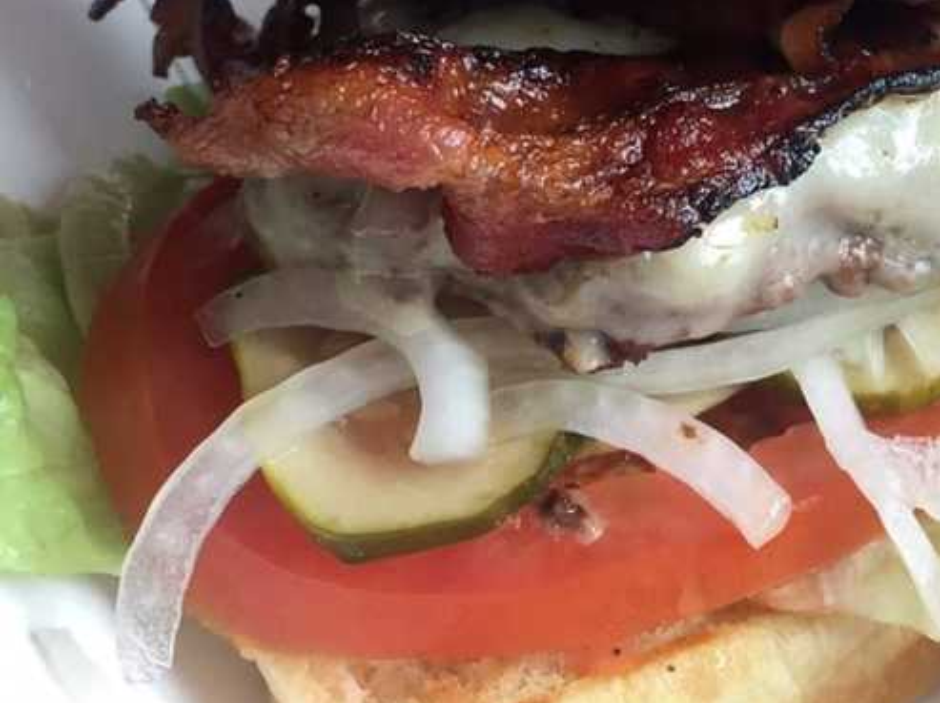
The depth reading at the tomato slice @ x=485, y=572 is 11 inches.
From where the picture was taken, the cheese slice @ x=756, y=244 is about 11 inches away.
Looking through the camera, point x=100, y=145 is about 14 inches away.
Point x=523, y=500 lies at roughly 11 inches from the camera.
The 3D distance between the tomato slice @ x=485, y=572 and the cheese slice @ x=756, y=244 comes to 2 inches.
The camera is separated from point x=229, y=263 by 12 inches.
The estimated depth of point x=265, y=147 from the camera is 10 inches.
